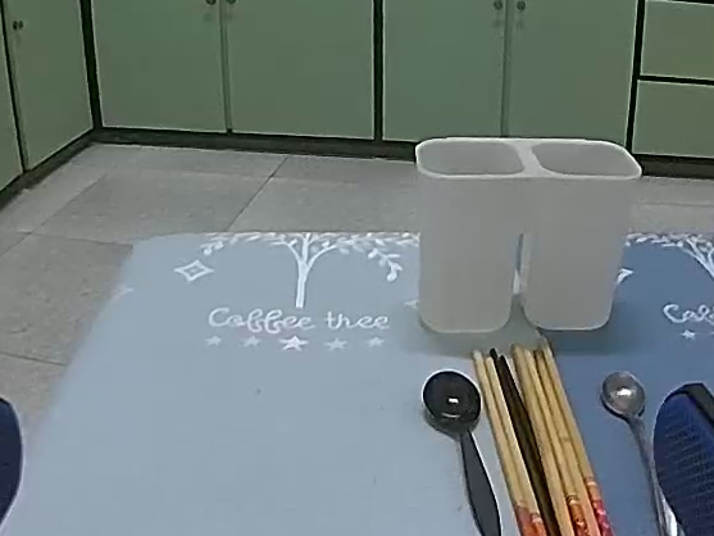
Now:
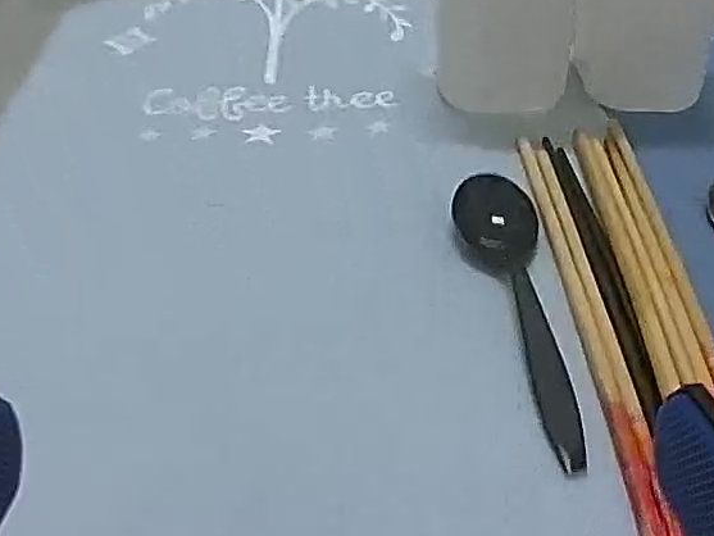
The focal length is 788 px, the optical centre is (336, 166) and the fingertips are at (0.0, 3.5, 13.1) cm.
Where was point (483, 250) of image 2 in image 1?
[443, 419]
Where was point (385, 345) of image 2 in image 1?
[373, 475]
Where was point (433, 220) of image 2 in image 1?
[408, 401]
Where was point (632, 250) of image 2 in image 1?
[543, 421]
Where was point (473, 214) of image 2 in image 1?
[437, 397]
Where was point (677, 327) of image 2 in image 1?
[569, 468]
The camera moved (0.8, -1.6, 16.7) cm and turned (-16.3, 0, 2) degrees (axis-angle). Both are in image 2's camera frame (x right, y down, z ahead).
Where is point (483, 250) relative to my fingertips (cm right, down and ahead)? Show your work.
In image 1: (443, 419)
Lens distortion: too large to triangulate
Depth by eye ~ 30.1 cm
Right of the camera = (x - centre x) * depth / focal length = (483 - 336) * 30.1 / 788 = 5.6 cm
Down from the camera = (y - centre y) * depth / focal length = (250 - 166) * 30.1 / 788 = 3.2 cm
From the fingertips = (right, down, depth) - fingertips = (5.6, 3.2, 30.1) - (0.0, 3.5, 13.1) = (5.6, -0.3, 17.0) cm
Is that point where the fingertips would close? no
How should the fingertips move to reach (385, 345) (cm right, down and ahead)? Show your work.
In image 1: (373, 475)
Lens distortion: too large to triangulate
Depth by eye ~ 27.5 cm
Right of the camera ~ 1.7 cm
Down from the camera ~ 6.4 cm
From the fingertips = (right, down, depth) - fingertips = (1.7, 6.4, 27.5) - (0.0, 3.5, 13.1) = (1.7, 2.9, 14.4) cm
Is that point where the fingertips would close? no
